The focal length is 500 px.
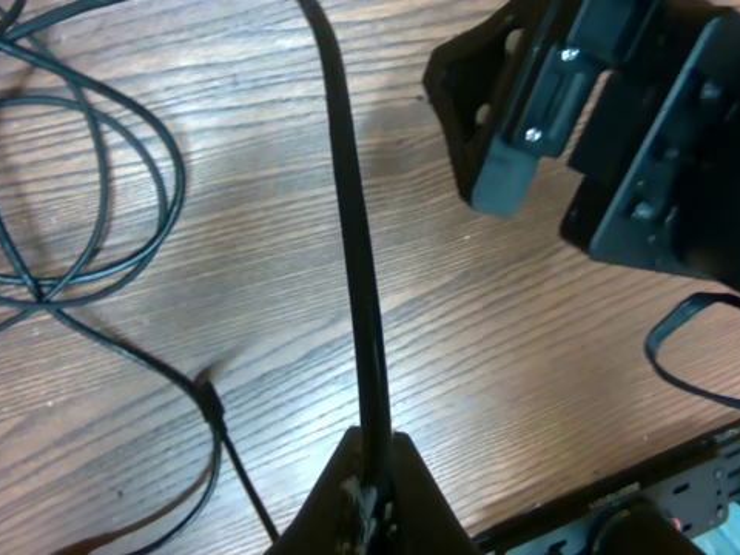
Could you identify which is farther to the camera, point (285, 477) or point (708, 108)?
point (285, 477)

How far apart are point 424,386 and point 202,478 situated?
15.2 cm

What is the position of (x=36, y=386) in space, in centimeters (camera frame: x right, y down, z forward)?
(-18.2, 5.9, 27.7)

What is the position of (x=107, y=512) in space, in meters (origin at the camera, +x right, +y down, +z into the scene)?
(-0.158, 0.142, 0.304)

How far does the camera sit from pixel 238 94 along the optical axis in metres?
0.267

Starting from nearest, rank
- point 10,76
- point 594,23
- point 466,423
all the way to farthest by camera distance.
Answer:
point 594,23
point 10,76
point 466,423

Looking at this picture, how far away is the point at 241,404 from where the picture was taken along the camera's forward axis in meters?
0.308

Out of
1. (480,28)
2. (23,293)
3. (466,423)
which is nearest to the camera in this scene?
(480,28)

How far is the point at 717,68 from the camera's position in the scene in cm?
11.7

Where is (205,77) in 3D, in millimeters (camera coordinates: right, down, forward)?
(-85, -103, 262)

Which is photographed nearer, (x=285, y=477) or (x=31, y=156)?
(x=31, y=156)

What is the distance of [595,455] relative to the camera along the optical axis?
1.277 ft

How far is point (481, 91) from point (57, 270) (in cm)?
23.2

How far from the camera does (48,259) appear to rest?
0.866ft

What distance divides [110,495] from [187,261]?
151mm

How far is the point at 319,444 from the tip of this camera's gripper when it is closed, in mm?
247

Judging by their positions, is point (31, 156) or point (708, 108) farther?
point (31, 156)

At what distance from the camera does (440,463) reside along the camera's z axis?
35.4cm

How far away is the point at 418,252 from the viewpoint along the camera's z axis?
31.3 cm

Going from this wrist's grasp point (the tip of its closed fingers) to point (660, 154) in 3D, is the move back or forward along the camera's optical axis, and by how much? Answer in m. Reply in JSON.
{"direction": "forward", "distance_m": 0.029}

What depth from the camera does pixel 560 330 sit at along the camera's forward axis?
0.352m

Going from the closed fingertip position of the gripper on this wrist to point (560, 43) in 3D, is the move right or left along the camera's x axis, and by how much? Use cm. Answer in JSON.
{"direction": "right", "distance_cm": 4.5}

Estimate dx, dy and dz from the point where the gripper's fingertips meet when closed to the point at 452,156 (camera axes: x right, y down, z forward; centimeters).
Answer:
(2.5, -7.3, 6.7)

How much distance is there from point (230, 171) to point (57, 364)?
142 mm

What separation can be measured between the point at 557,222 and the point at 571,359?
103 millimetres

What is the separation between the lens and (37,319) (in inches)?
10.64

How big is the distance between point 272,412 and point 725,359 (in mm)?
363
